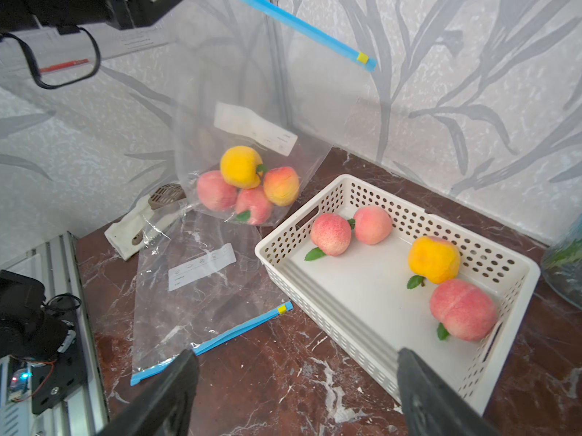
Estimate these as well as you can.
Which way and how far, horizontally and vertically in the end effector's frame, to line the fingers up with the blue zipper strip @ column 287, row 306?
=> Left by 16 mm; down by 231 mm
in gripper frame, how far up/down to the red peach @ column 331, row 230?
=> Down by 126 mm
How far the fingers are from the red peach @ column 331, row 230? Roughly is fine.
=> About 353 mm
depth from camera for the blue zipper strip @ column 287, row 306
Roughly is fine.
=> About 430 mm
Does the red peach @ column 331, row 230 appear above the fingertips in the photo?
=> Yes
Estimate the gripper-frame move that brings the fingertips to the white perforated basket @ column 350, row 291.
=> Right by 95 mm; down by 211 mm; forward by 273 mm
